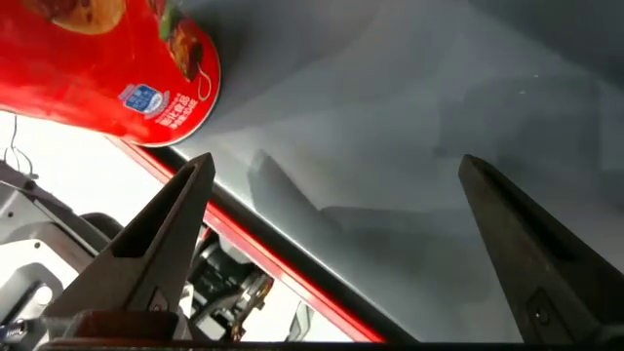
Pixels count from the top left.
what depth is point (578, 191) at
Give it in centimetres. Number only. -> 13.5
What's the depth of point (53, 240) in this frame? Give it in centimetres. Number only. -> 32.9
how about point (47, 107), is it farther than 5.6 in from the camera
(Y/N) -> N
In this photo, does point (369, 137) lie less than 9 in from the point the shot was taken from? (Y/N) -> Y
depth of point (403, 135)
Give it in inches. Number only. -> 5.8
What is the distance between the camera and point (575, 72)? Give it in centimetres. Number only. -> 13.9
